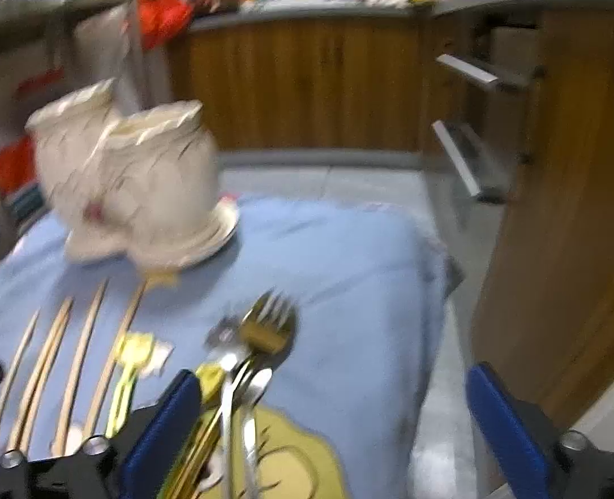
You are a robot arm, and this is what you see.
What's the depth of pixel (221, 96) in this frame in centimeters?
151.2
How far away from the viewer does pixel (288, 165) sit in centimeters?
169.0
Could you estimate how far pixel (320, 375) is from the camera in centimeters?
18.2
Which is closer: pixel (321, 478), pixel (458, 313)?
pixel (321, 478)
